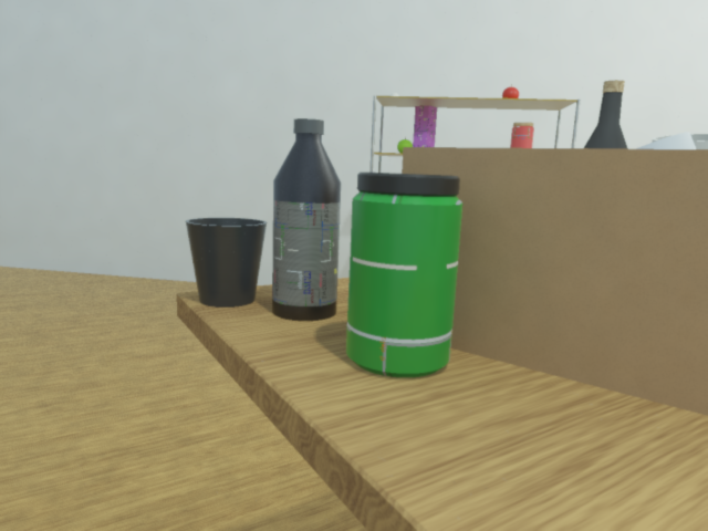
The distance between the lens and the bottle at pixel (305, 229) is 18.6 inches.
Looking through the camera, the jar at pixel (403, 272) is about 13.6 inches away.
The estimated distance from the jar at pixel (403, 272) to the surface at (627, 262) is 6.1 inches.
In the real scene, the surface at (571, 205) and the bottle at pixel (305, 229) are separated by 9.2 inches, point to point.
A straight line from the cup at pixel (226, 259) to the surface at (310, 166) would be 5.1 inches long.
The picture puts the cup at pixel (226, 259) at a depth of 20.0 inches.
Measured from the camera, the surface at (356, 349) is 14.7 inches away.
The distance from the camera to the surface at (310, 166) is 18.5 inches.
